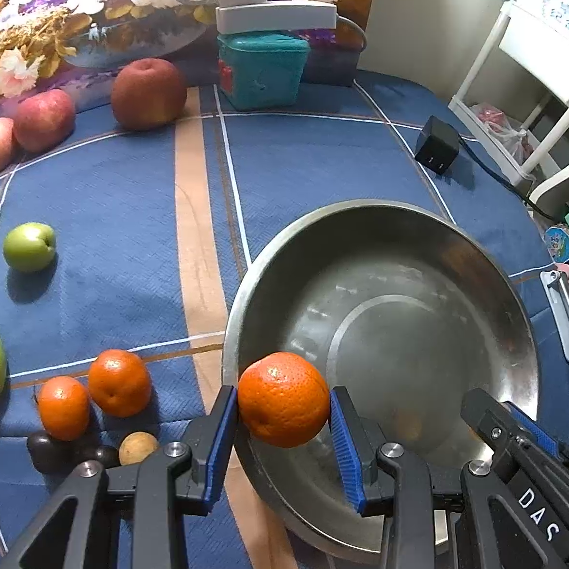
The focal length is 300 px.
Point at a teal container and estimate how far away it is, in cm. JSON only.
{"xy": [262, 66], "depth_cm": 20.5}
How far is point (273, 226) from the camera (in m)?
0.20
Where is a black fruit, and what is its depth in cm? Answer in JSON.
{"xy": [52, 455], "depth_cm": 11.6}
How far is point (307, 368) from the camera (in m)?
0.11
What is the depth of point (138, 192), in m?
0.20
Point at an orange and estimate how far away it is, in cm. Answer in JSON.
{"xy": [281, 392], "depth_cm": 10.3}
